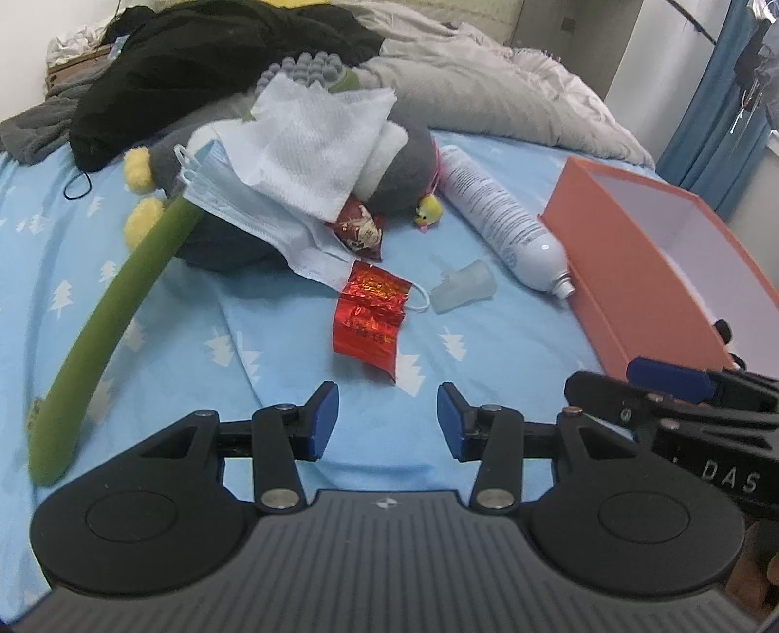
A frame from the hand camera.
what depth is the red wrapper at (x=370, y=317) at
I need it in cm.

28.5 cm

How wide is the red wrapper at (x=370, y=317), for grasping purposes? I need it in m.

0.055 m

